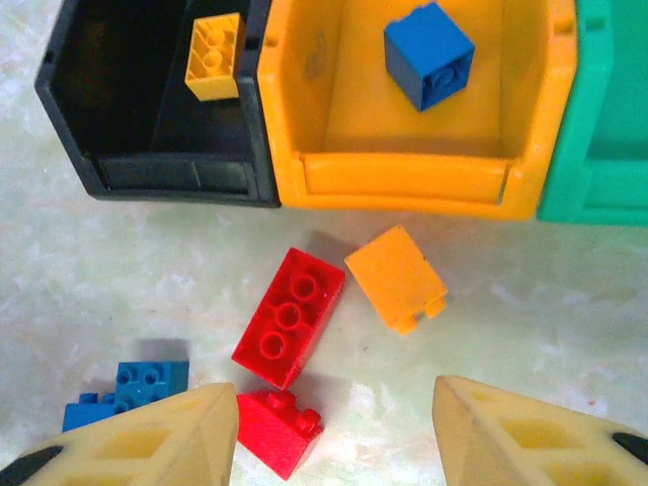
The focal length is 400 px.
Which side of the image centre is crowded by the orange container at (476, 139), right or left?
right
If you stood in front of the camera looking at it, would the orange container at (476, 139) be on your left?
yes
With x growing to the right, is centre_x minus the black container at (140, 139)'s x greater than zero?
yes
